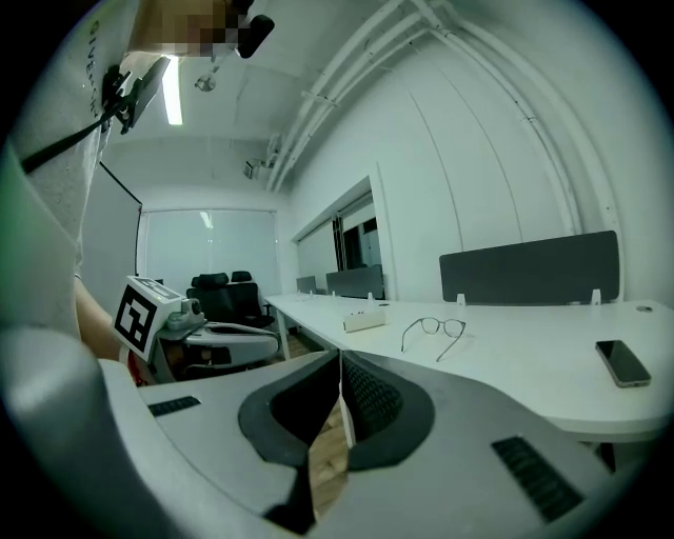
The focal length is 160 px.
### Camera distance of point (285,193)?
Point (285,193) lies at roughly 3.08 meters from the camera.

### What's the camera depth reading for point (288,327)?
From where the picture was taken, point (288,327) is about 2.97 meters away.

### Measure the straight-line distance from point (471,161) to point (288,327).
Point (471,161) and point (288,327) sit about 3.39 meters from each other.

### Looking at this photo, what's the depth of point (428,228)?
The z-distance from the camera to point (428,228) is 0.91 meters.

